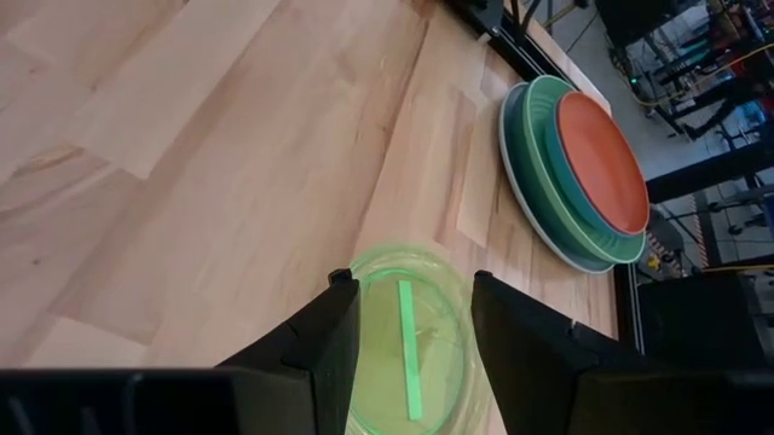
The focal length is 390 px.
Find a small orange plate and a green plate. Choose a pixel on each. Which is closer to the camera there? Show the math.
Small orange plate: at (598, 151), depth ~ 50.7 cm
Green plate: at (608, 247), depth ~ 44.4 cm
Compare the depths: 44.4 < 50.7
Closer: green plate
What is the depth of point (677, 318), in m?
2.071
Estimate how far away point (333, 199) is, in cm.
29.3
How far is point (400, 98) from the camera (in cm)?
38.0
